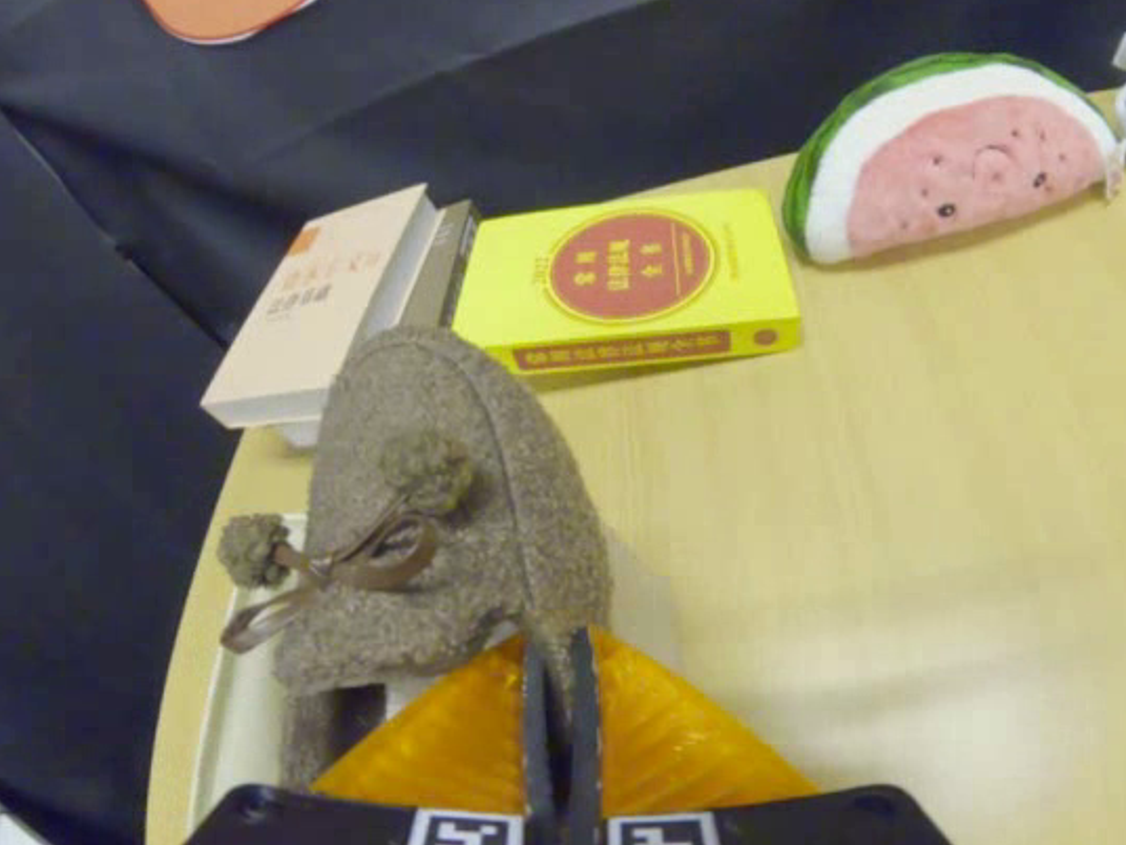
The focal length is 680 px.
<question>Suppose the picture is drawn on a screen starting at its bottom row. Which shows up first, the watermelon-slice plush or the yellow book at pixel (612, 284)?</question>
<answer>the yellow book</answer>
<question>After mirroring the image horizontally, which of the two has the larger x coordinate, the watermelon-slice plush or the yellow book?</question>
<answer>the yellow book</answer>
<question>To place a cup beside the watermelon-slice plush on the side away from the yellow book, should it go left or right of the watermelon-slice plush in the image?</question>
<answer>right</answer>
